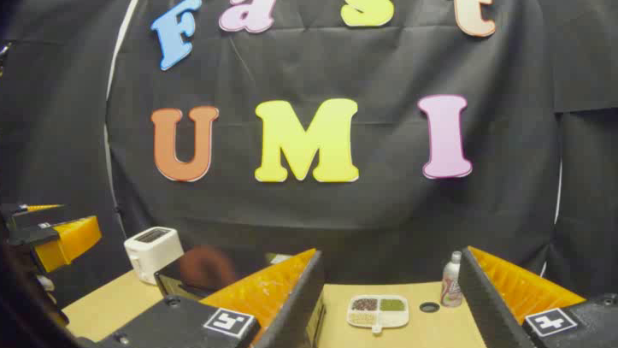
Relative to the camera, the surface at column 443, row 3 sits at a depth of 78.5 cm.
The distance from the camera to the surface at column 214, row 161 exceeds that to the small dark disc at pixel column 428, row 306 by 29.3 cm.
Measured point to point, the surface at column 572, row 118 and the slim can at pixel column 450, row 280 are 76.1 cm apart.
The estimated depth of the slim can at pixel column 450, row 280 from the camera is 60.5 cm.
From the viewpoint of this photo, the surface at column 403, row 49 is 84.1 cm away.
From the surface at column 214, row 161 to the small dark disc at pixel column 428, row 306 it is 84.2 cm.
